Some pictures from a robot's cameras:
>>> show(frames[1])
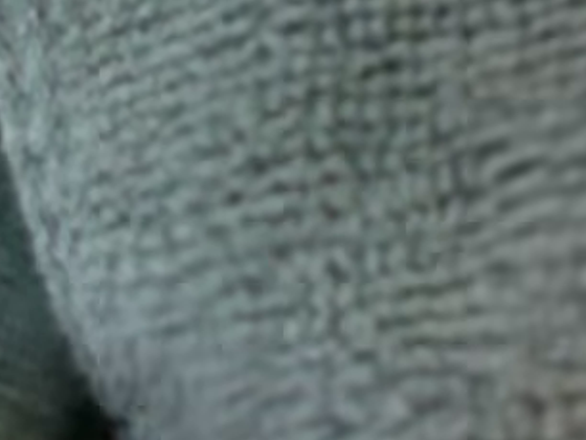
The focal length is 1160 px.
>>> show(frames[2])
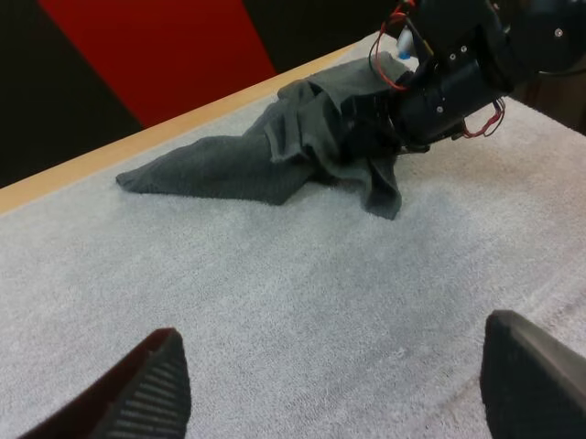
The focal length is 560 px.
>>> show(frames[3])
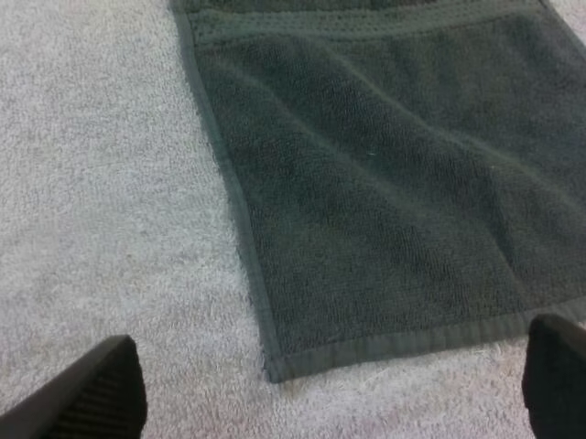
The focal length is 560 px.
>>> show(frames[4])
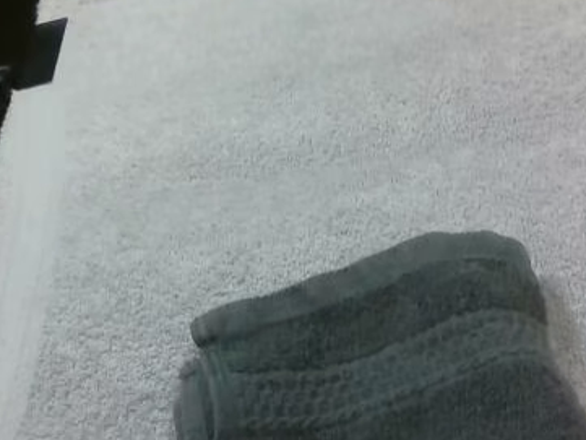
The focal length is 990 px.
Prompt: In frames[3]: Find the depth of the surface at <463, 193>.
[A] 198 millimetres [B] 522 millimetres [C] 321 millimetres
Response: C

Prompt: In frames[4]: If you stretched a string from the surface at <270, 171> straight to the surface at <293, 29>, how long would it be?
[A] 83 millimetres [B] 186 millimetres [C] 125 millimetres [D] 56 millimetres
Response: C

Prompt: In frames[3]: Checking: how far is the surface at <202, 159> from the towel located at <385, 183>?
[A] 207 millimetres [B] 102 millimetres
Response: B

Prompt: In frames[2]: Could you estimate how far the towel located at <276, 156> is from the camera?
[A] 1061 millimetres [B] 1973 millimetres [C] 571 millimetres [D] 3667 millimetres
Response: C

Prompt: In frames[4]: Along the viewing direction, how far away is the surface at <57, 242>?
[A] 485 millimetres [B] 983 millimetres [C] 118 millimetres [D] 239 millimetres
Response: A

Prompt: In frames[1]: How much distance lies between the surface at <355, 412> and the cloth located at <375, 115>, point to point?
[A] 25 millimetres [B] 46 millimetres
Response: A

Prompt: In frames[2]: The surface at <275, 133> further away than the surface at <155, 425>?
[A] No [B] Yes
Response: B

